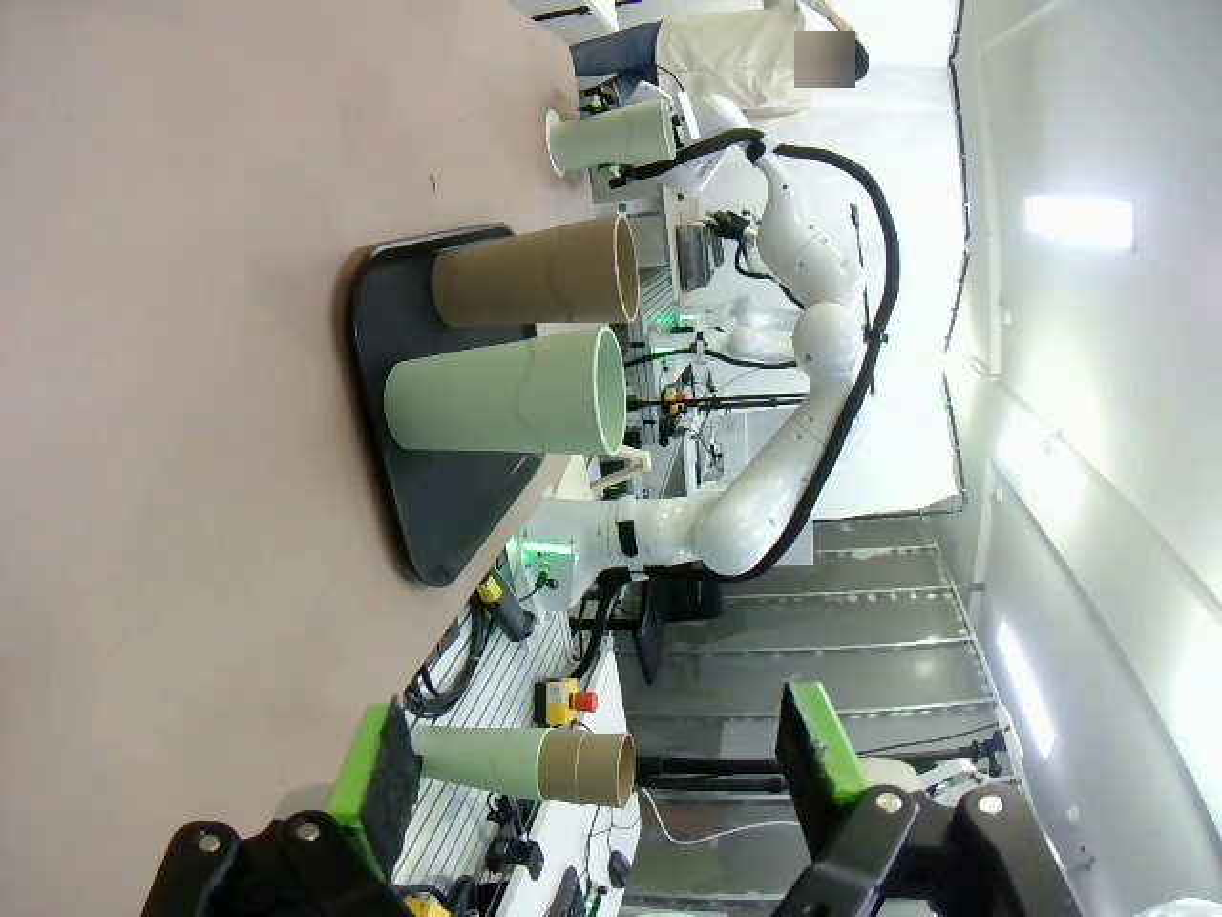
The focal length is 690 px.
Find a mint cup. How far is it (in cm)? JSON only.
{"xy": [548, 392], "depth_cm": 41.6}
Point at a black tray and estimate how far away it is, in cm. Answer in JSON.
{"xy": [447, 497], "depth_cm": 59.8}
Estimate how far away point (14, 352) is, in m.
0.192
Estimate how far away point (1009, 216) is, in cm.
295.4
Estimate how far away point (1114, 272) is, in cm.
203.5
